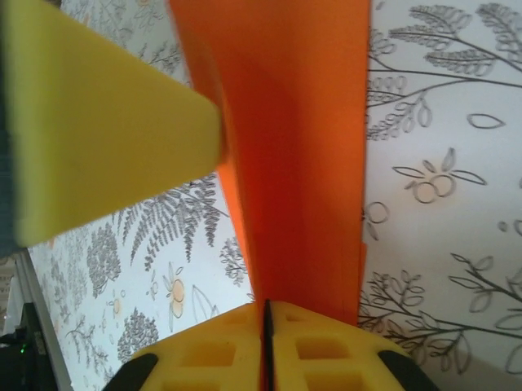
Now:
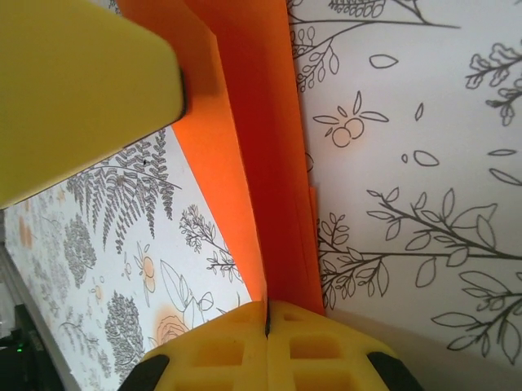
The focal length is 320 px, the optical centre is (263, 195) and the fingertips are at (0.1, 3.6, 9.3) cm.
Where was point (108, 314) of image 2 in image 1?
[123, 330]
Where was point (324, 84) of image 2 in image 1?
[410, 135]
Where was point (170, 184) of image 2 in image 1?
[217, 210]
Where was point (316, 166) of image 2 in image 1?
[392, 218]
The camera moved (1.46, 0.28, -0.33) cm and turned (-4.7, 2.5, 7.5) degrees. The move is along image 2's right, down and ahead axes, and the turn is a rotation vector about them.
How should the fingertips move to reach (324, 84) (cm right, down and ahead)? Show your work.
Match in image 1: (410, 135)
Lens distortion: small
With the camera's turn undone = (410, 135) rotated by (4.7, -2.5, -7.5) degrees = (386, 91)
Shift in x = 386 - 324 = 62 px
Pixels from centre = 386 - 263 = 123 px
Depth = (focal length * move right - pixels from centre * move ahead) / shift = (320 * 1.46 - 123 * (-0.33)) / 62 = (467.2 - (-40.59)) / 62 = 507.79 / 62 = 8.2 cm
Right of the camera = (x - centre x) * depth / focal length = (324 - 263) * 8.2 / 320 = 1.6 cm
Down from the camera = (y - centre y) * depth / focal length = (84 - 195) * 8.2 / 320 = -2.8 cm
From the fingertips = (right, down, depth) - fingertips = (1.6, -2.8, 8.2) - (0.1, 3.6, 9.3) = (1.5, -6.4, -1.1) cm
Would the fingertips close on that exact spot? no
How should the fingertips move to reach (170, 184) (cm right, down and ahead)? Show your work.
Match in image 1: (217, 210)
Lens distortion: small
With the camera's turn undone = (217, 210) rotated by (4.7, -2.5, -7.5) degrees = (203, 191)
Shift in x = 203 - 170 = 33 px
Pixels from centre = 203 - 263 = -60 px
Depth = (focal length * move right - pixels from centre * move ahead) / shift = (320 * 1.46 - (-60) * (-0.33)) / 33 = (467.2 - 19.8) / 33 = 447.4 / 33 = 13.6 cm
Right of the camera = (x - centre x) * depth / focal length = (170 - 263) * 13.6 / 320 = -4.0 cm
Down from the camera = (y - centre y) * depth / focal length = (184 - 195) * 13.6 / 320 = -0.5 cm
From the fingertips = (right, down, depth) - fingertips = (-4.0, -0.5, 13.6) - (0.1, 3.6, 9.3) = (-4.1, -4.1, 4.3) cm
Would the fingertips close on that exact spot? no
